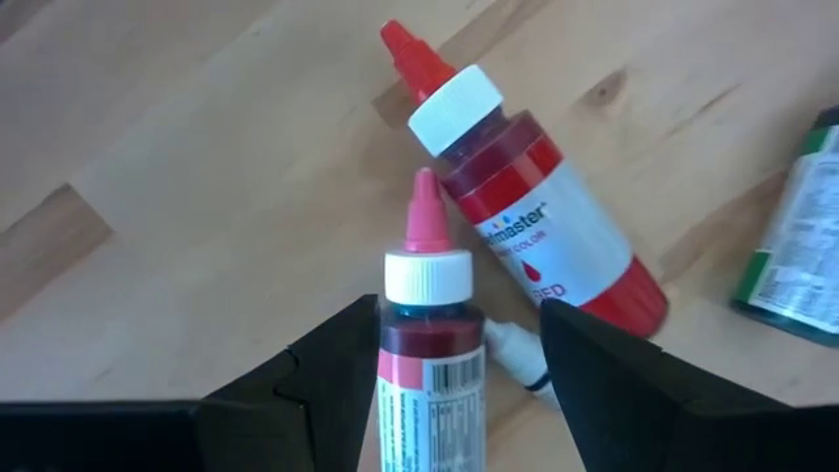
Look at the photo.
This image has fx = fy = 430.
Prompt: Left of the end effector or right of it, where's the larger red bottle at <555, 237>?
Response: Right.

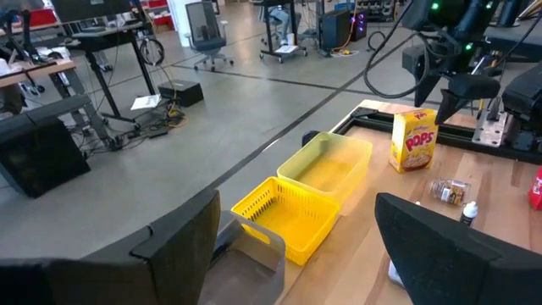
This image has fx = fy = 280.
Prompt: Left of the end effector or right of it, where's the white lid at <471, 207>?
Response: Right.

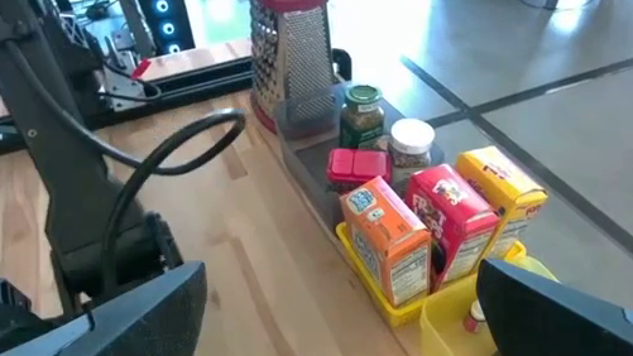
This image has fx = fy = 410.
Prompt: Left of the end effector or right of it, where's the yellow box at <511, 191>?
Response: Right.

